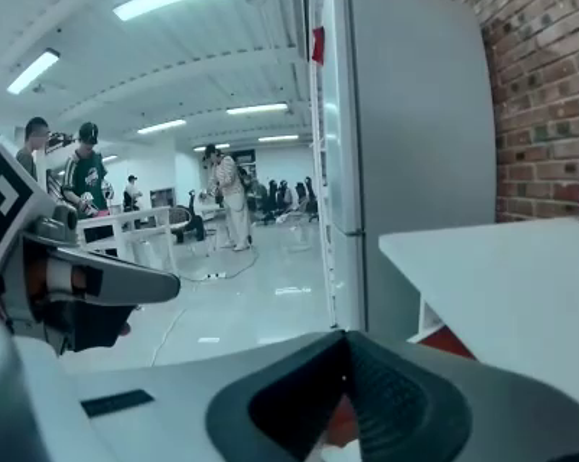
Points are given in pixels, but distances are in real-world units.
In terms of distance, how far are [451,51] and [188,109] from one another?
4.624 m

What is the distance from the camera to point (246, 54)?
2.704 meters

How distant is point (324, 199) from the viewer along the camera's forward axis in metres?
1.126

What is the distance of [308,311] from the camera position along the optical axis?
1.509 m

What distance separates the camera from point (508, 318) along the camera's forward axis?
77mm

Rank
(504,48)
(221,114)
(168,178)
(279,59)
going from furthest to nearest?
1. (168,178)
2. (221,114)
3. (279,59)
4. (504,48)

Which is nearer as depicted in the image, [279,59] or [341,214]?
[341,214]

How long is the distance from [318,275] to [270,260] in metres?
0.789

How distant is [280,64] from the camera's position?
276.7 cm

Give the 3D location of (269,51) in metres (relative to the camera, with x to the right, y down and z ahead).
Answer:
(-0.434, -2.538, 2.662)

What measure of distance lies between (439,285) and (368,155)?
0.478 m

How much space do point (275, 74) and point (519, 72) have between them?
3599 mm

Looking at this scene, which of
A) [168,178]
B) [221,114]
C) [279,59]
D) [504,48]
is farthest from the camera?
[168,178]

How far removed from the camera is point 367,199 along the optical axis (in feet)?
1.817

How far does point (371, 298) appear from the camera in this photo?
610mm

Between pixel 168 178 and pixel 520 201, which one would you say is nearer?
pixel 520 201

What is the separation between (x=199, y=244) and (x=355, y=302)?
12.226 feet

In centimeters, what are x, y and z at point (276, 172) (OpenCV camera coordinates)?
(-24.8, -101.3, 380.5)

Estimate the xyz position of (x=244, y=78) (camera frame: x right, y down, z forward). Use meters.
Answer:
(-0.859, -2.475, 3.261)

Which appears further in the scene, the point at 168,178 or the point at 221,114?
the point at 168,178

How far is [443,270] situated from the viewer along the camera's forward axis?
150mm

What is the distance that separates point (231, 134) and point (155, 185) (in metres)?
1.978

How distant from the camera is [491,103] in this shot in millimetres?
451
